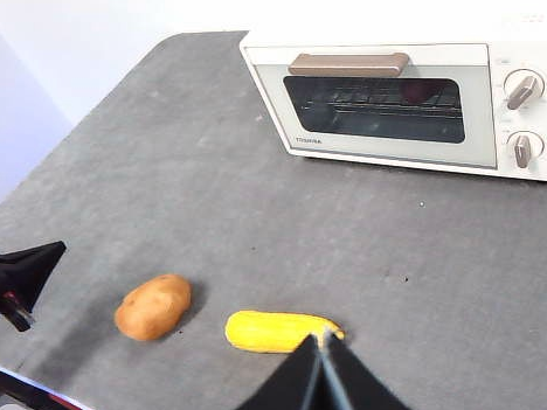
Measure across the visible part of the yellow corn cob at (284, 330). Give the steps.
Real span: about 4.0 cm
Endpoints: (283, 352), (286, 313)
Apparent span = sqrt((286 - 283)^2 + (352 - 313)^2) = 39 px
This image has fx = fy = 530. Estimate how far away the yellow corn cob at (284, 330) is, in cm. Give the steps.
Distance = focal length * real span / apparent span = 530 * 4.0 / 39 = 54.4 cm
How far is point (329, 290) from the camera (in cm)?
60.9
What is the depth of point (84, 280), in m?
0.740
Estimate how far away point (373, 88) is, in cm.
59.6
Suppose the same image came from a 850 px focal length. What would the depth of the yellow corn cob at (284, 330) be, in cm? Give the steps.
Distance = focal length * real span / apparent span = 850 * 4.0 / 39 = 87.2 cm
